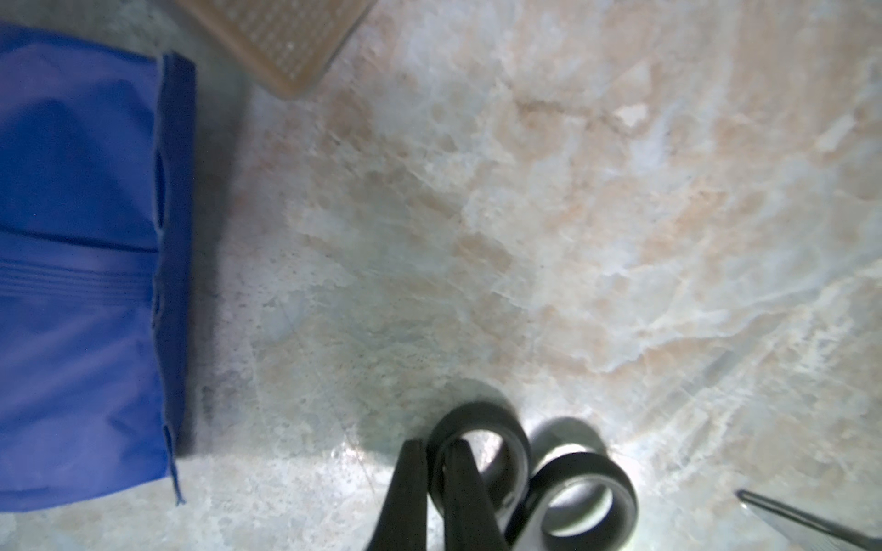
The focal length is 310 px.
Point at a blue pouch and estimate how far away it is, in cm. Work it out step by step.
Position in the image: (80, 263)
Endpoints: (97, 44), (97, 497)
Apparent size = 497 - 44 = 453 px
Real size ≈ 10.7 cm
Depth = focal length × real size / apparent size = 310 × 10.7 / 453 = 7.3 cm
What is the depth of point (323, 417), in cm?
9.7
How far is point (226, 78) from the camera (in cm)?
8.0
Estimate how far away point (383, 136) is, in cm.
8.2
